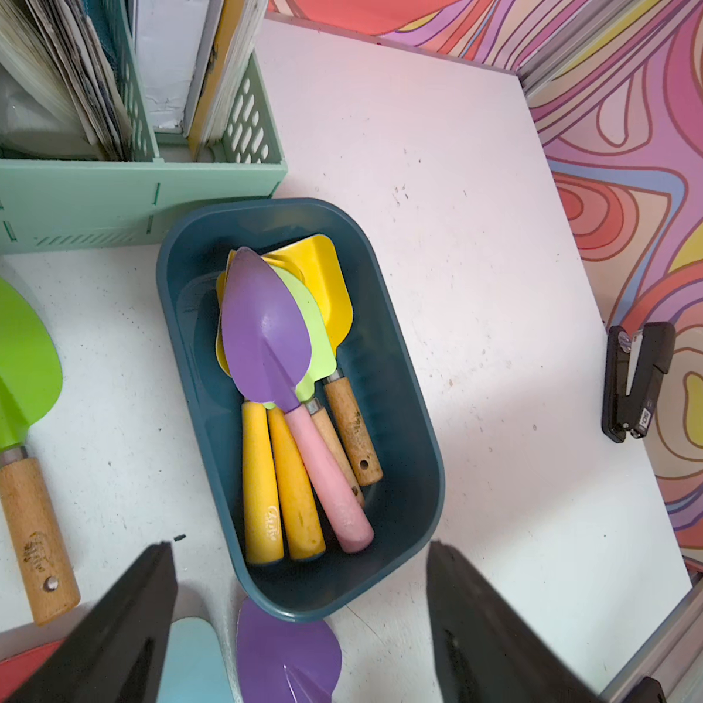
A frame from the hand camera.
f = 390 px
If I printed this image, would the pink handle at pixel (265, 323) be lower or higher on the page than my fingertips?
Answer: Higher.
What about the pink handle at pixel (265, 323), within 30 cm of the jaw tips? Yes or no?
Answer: Yes.
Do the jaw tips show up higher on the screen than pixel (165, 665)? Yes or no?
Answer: Yes.
